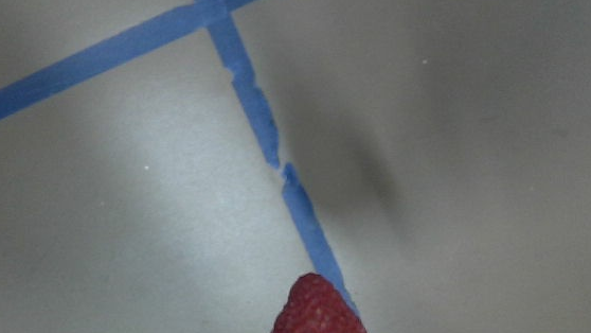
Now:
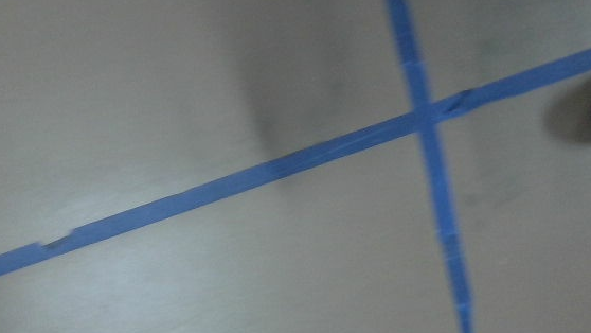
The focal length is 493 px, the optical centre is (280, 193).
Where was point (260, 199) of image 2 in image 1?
out of view
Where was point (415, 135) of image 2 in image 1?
out of view
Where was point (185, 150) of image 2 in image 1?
out of view
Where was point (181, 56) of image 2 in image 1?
out of view
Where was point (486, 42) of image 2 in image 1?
out of view
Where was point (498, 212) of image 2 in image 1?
out of view
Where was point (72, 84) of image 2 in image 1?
out of view
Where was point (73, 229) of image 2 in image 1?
out of view
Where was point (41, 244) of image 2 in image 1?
out of view
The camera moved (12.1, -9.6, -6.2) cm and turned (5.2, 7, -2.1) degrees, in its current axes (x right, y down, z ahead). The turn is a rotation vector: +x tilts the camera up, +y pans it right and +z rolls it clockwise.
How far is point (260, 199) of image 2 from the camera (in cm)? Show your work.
Match in image 1: out of view, so can't triangulate
Depth by eye ≈ 23.7 cm
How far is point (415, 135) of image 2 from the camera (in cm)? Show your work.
Match in image 1: out of view, so can't triangulate
Depth by eye ≈ 23.3 cm
